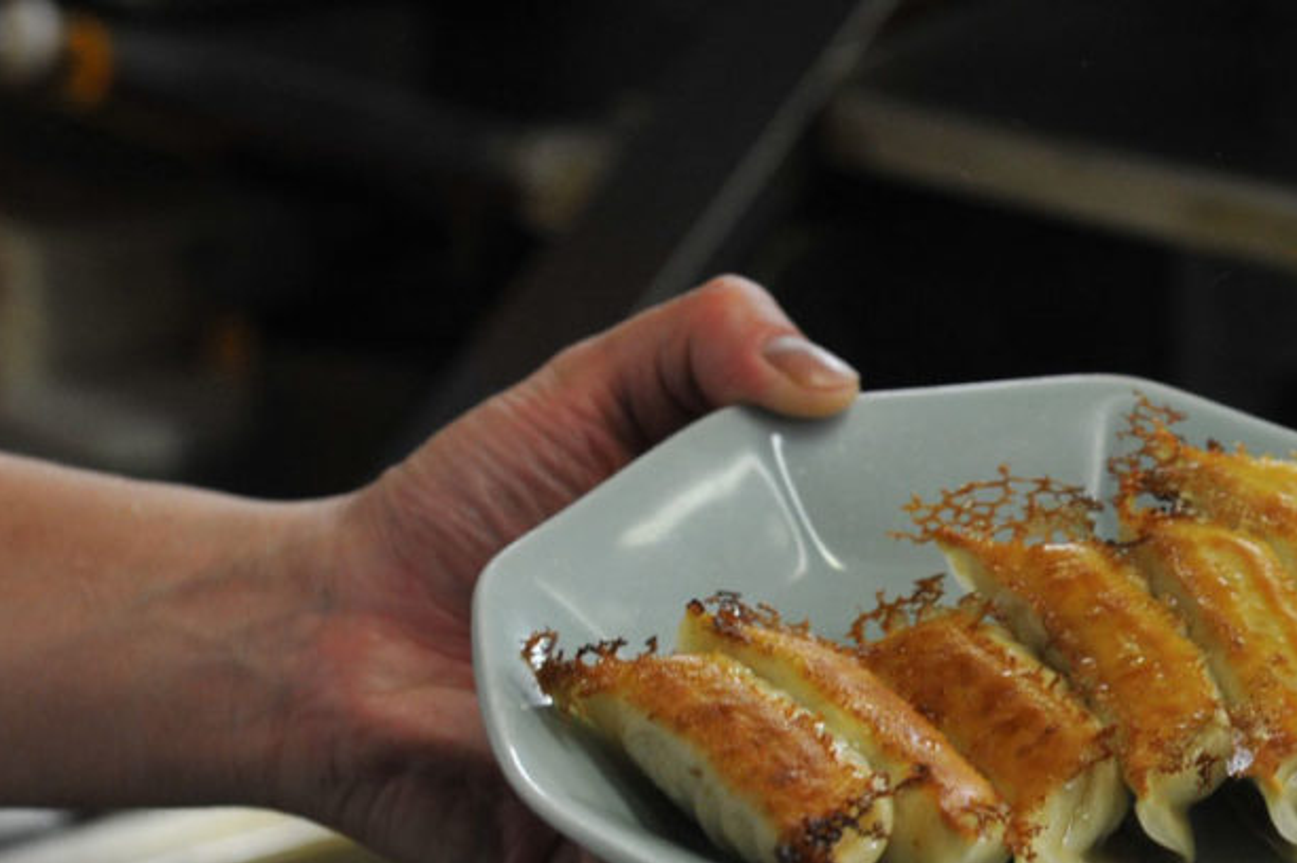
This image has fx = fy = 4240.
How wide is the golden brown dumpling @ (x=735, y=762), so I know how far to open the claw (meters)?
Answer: 0.028
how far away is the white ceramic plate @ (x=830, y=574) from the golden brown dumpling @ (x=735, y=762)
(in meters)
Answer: 0.062
